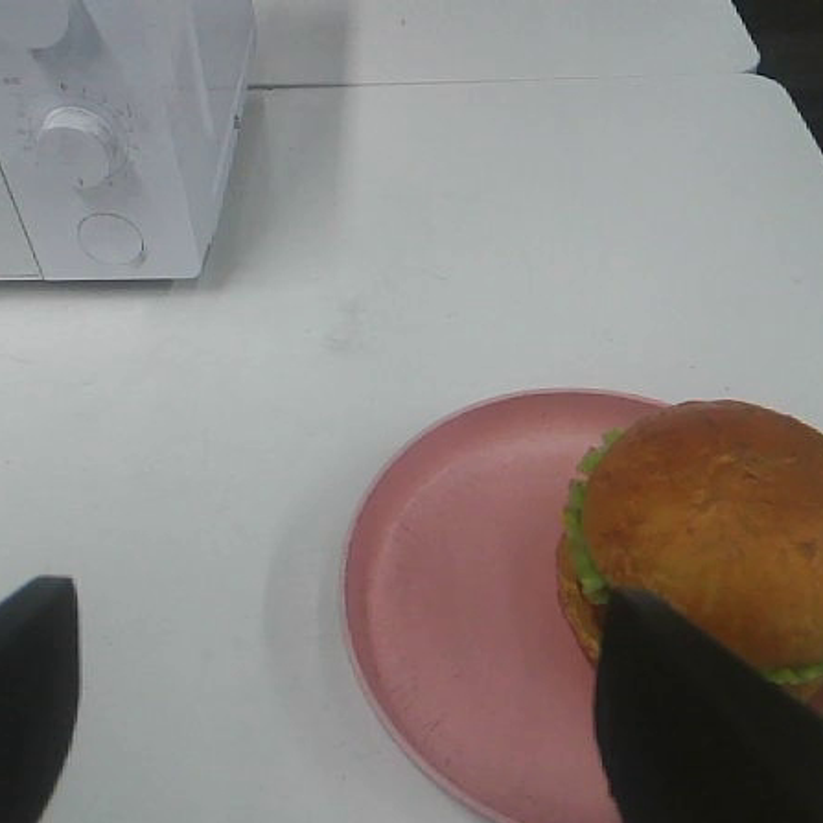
Q1. Tell me if the burger at pixel x=731, y=531 is on the right or left side of the gripper as shown in the photo.
[A] right
[B] left
A1. A

Q2. what move in the camera's directions, left/right, up/down and forward/back, gets the burger at pixel x=731, y=531 to where the pink plate at pixel x=468, y=626 is?
[A] 7.1 cm right; 5.2 cm down; 9.1 cm forward
[B] 7.1 cm left; 5.2 cm down; 9.1 cm forward
[C] 7.1 cm right; 5.2 cm up; 9.1 cm forward
[D] 7.1 cm left; 5.2 cm up; 9.1 cm forward
A2. B

